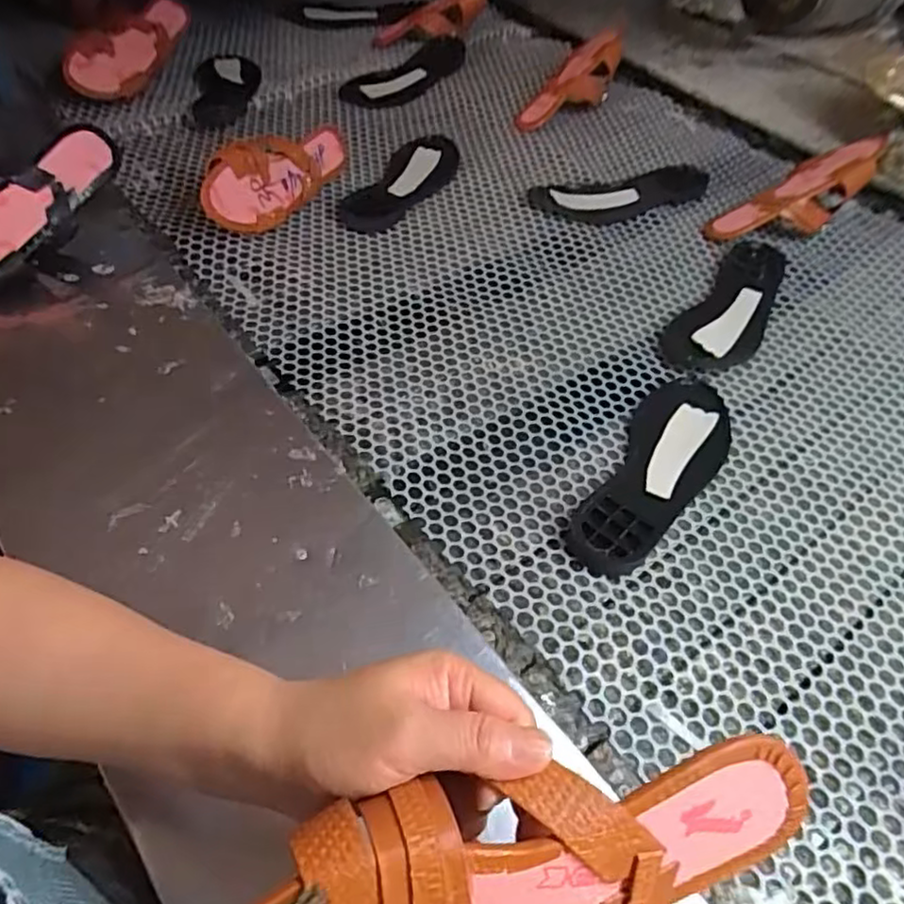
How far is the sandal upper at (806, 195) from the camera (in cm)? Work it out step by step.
Opposite edges: (719, 242), (886, 136)
Physical size ≈ 25.0 cm
Apparent size = sqrt((886 - 719)^2 + (242 - 136)^2) = 198 px
Focal length ≈ 670 px
Depth = focal length * physical size / apparent size = 670 * 25.0 / 198 = 84.6 cm
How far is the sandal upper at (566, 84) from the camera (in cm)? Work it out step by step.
Opposite edges: (616, 29), (525, 131)
Physical size ≈ 20.5 cm
Apparent size = sqrt((616 - 525)^2 + (131 - 29)^2) = 137 px
Depth = focal length * physical size / apparent size = 670 * 20.5 / 137 = 100.3 cm
